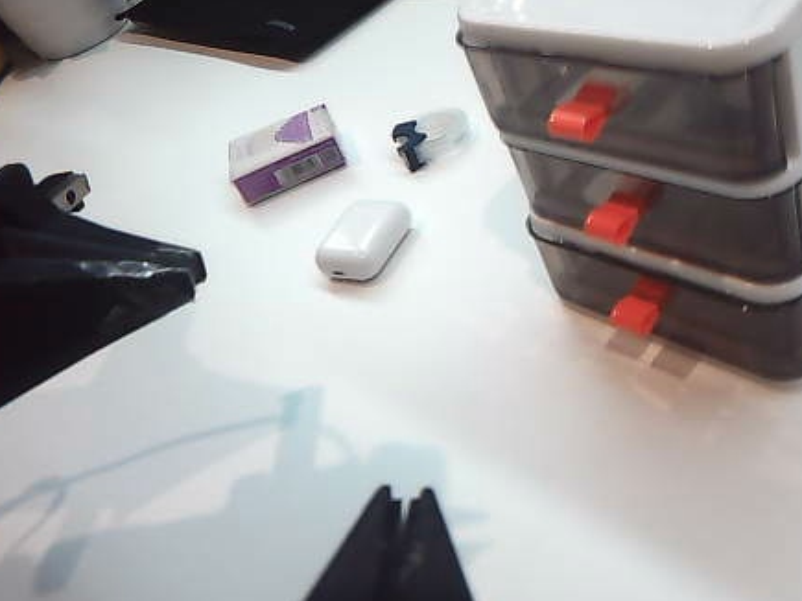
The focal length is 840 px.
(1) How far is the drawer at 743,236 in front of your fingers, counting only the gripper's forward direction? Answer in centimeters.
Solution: Approximately 18.3 centimetres
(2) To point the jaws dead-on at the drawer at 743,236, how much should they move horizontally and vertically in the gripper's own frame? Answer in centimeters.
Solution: 9.5 centimetres to the right and 8.4 centimetres down
